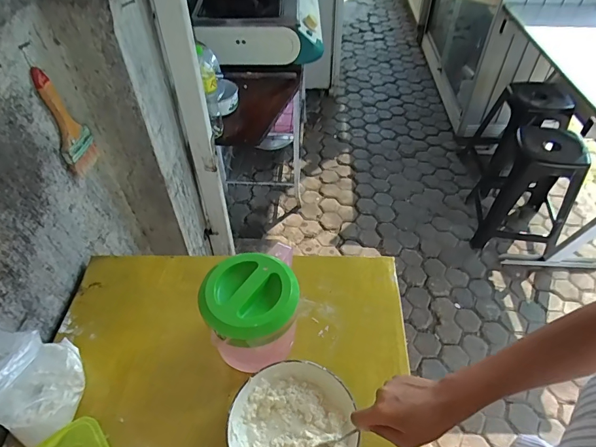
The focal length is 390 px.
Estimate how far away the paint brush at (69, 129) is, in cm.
70.5
